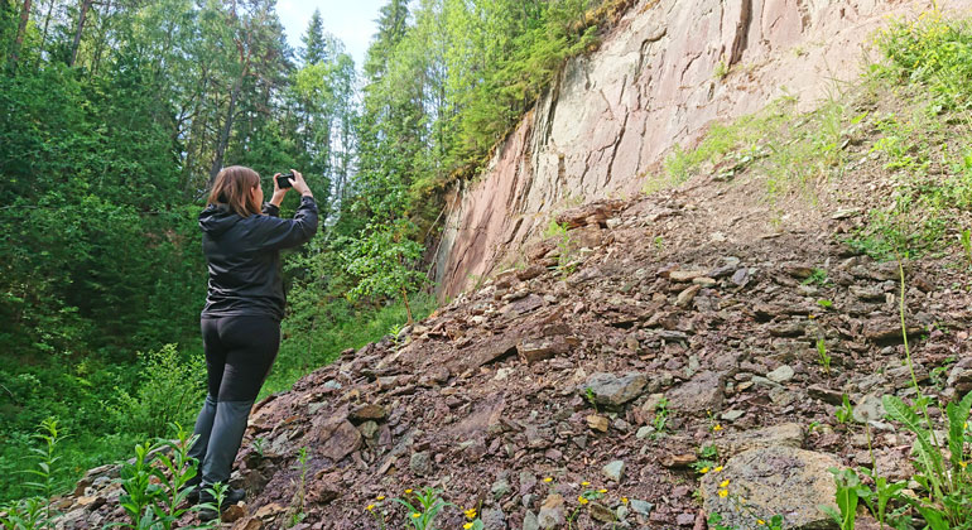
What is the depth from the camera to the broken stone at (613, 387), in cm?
262.6
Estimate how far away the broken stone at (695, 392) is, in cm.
244.2
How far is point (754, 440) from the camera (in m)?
2.04
